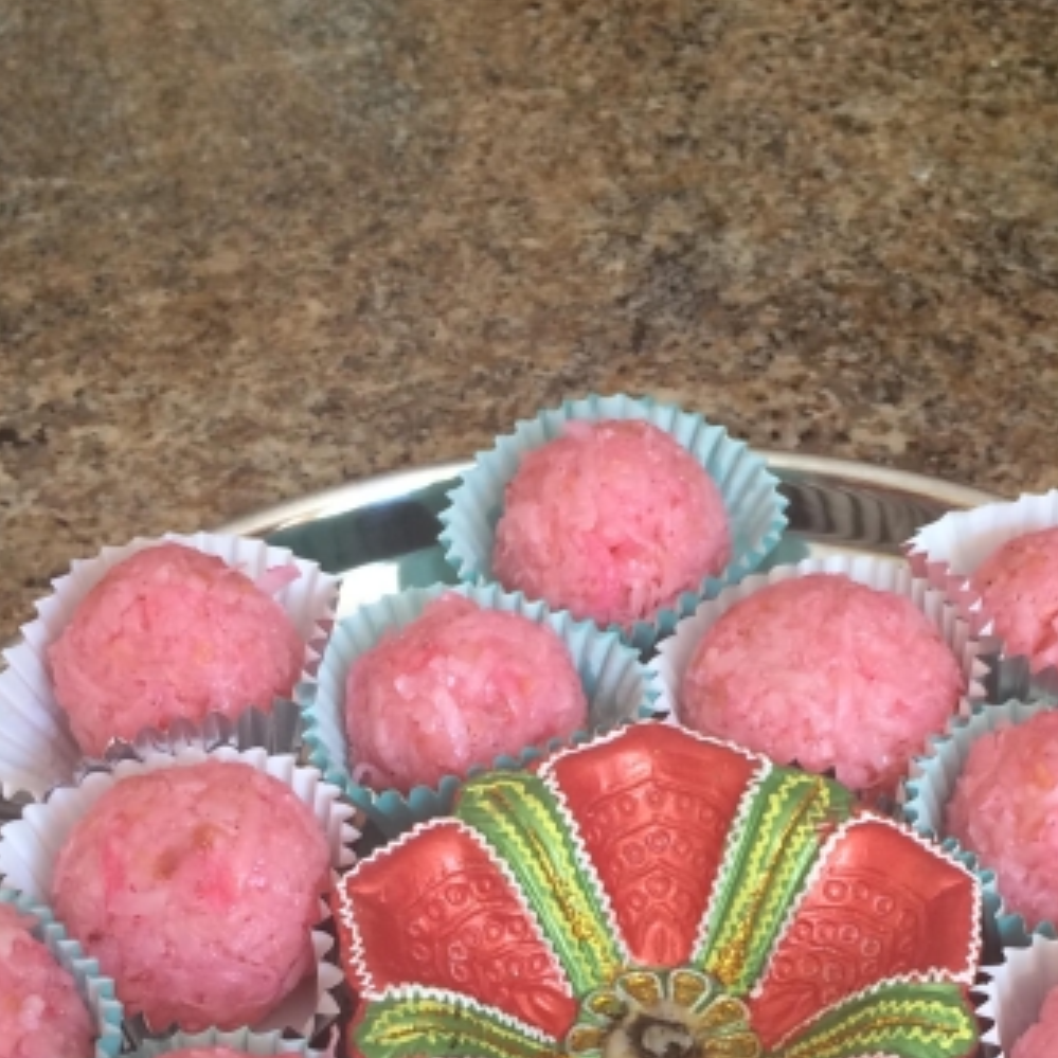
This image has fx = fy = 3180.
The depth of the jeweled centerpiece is 43.9 centimeters.
